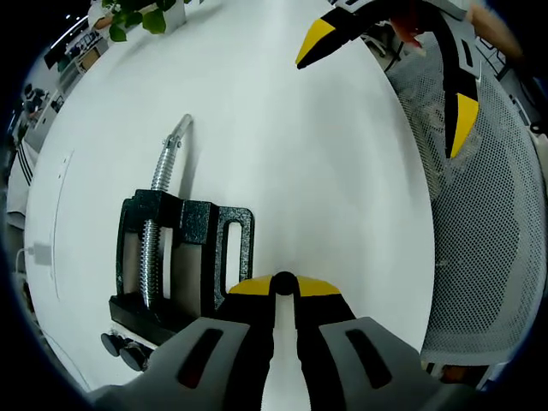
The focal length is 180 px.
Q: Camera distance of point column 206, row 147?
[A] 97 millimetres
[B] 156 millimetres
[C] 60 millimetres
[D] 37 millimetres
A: [B] 156 millimetres
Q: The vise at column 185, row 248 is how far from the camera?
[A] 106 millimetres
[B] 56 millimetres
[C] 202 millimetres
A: [A] 106 millimetres
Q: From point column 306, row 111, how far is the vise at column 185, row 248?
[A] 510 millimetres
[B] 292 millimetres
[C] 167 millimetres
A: [C] 167 millimetres
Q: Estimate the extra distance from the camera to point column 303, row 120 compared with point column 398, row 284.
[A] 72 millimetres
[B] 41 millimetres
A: [B] 41 millimetres
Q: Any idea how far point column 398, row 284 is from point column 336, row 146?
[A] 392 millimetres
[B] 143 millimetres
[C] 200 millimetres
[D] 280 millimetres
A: [B] 143 millimetres
